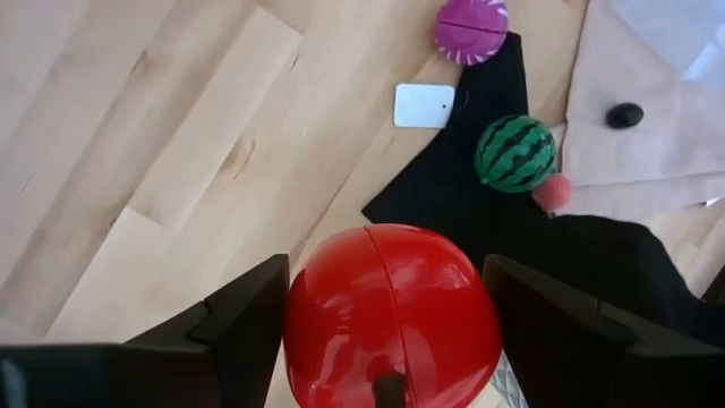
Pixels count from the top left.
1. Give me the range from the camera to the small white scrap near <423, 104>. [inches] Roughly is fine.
Roughly 12 inches.
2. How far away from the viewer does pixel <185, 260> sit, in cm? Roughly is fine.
Roughly 31 centimetres.
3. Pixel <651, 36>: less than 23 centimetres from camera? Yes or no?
No.
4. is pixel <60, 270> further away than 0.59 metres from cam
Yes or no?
No.
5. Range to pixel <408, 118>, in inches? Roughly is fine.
Roughly 12 inches.
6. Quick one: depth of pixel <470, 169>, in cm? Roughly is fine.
Roughly 33 centimetres.
